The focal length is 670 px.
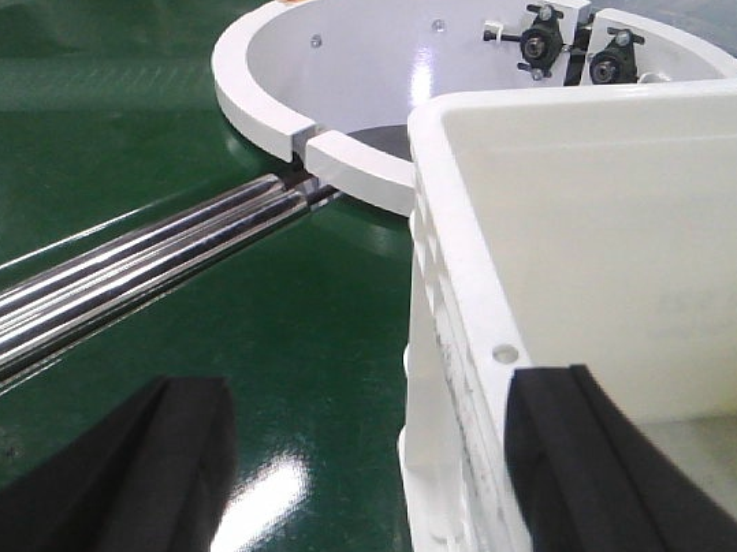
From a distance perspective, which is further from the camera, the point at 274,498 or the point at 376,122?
the point at 376,122

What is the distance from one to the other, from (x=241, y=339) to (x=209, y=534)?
39.7cm

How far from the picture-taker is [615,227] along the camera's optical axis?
0.310 meters

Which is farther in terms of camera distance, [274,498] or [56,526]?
[274,498]

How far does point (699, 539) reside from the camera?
2.88 inches

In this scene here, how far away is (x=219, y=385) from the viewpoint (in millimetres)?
108

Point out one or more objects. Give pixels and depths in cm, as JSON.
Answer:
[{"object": "green worktop", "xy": [155, 109], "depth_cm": 77.2}]

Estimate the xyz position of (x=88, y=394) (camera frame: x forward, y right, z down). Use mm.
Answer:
(455, -186, 78)

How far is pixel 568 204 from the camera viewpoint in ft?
0.986

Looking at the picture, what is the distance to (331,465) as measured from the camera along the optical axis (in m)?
0.415

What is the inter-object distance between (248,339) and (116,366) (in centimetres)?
9.1

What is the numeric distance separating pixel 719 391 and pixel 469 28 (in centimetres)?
77.8

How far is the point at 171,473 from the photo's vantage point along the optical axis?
0.295 feet

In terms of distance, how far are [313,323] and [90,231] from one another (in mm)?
231

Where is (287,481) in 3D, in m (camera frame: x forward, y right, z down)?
(0.406, -0.048, 0.121)

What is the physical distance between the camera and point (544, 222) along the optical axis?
1.017 feet

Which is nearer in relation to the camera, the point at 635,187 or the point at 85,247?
the point at 635,187

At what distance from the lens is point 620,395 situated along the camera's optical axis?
1.285ft
